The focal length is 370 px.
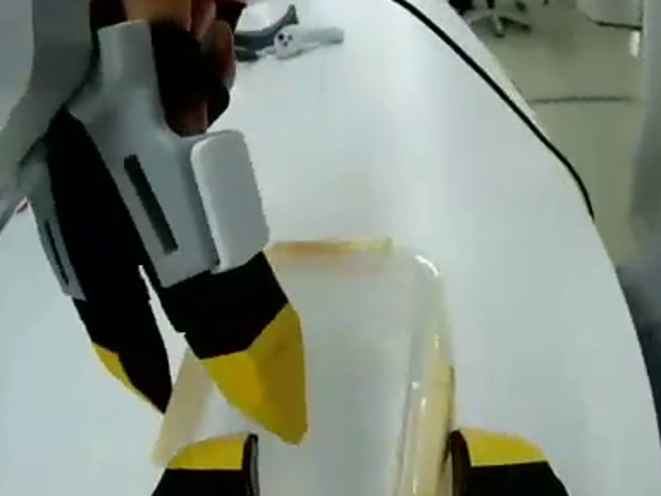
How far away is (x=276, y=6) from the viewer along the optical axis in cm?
111.7

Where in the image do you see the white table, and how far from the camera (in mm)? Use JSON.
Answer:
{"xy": [379, 111], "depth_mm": 389}

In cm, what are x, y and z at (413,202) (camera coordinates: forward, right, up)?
(28.2, 6.5, 3.6)

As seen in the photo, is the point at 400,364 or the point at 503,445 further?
the point at 400,364

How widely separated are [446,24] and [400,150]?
0.397m

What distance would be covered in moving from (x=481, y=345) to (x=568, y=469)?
0.091 metres

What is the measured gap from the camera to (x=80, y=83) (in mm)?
67

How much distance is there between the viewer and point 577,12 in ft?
7.798

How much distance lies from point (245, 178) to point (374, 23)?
28.16 inches

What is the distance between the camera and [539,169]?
26.5cm

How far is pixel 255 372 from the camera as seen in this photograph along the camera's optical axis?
93 mm

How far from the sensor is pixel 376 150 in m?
0.341

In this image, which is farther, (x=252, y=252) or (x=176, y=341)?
(x=176, y=341)

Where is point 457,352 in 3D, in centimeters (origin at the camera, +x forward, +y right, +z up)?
(19.6, 7.3, -6.0)

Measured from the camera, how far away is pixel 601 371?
156 millimetres

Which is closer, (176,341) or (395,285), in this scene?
(395,285)

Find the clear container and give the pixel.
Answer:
(341, 421)

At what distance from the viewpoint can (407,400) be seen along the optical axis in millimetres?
187

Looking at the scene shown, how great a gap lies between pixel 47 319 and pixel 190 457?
421 mm
